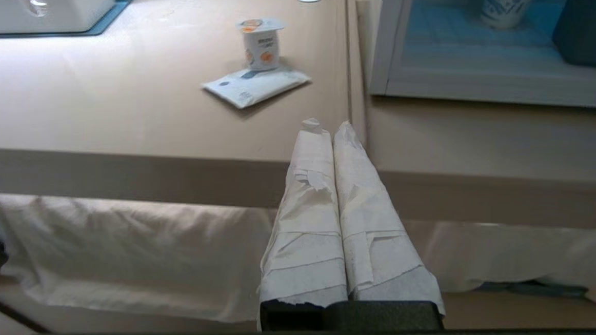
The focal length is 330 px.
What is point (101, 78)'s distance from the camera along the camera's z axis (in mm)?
491

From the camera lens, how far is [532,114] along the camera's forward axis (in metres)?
0.409

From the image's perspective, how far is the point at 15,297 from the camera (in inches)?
32.02

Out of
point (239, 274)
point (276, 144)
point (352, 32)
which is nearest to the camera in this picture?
point (276, 144)

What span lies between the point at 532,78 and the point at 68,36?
2.391ft

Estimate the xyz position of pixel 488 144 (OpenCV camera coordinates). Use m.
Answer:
(0.216, -0.026, 0.377)

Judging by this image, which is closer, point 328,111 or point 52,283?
point 328,111

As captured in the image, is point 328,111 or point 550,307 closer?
point 328,111

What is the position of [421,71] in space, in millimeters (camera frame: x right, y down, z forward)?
(148, -115, 396)

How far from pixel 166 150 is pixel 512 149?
38.8 cm

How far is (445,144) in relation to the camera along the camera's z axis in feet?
1.238

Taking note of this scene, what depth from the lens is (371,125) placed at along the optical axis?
403mm

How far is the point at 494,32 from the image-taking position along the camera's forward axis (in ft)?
1.470

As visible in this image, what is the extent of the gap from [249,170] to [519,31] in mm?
409

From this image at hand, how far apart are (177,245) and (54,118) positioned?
0.372 m

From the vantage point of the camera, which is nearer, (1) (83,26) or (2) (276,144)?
(2) (276,144)

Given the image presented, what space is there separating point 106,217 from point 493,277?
830mm

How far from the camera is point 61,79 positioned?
19.36 inches

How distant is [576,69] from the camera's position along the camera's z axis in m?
0.387

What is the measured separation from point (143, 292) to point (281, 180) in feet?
1.851

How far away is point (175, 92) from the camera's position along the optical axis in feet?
1.515

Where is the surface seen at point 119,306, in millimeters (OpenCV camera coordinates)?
(-401, 311, 760)

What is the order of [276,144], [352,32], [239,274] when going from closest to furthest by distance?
[276,144] → [352,32] → [239,274]
